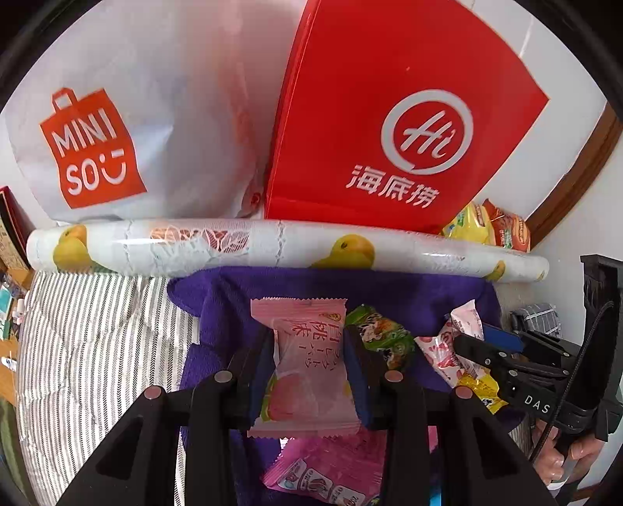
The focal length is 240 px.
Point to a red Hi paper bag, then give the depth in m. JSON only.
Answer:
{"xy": [389, 117], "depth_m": 0.141}

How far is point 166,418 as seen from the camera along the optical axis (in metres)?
0.056

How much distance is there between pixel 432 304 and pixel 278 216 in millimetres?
195

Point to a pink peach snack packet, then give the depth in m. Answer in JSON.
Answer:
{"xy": [304, 366], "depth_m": 0.102}

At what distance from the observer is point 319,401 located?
0.095 meters

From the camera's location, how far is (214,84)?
0.362 ft

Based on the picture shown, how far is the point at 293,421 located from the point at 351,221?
0.651ft

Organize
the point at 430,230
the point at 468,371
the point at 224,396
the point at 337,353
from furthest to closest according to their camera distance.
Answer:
the point at 430,230, the point at 468,371, the point at 337,353, the point at 224,396

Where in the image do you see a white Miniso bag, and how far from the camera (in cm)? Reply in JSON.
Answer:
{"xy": [136, 117], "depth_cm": 9.0}

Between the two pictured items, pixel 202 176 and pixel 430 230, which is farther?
pixel 430 230

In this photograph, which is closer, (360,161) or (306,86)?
(306,86)

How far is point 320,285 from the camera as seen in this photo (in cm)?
20.5

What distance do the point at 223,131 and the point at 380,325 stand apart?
0.190 meters

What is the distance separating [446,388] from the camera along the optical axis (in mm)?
201

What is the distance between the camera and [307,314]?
11.4cm

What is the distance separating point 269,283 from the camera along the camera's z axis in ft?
0.621

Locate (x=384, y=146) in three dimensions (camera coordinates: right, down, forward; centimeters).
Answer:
(6.1, -9.8, 16.5)

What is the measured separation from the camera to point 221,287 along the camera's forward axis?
0.556ft

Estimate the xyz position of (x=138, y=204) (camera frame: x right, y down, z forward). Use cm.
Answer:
(-12.7, -4.9, 14.2)

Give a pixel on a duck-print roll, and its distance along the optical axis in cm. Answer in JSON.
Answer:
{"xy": [273, 245], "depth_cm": 17.6}

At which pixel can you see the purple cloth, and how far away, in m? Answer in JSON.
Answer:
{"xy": [234, 304], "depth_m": 0.178}

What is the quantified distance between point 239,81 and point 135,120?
0.089 metres
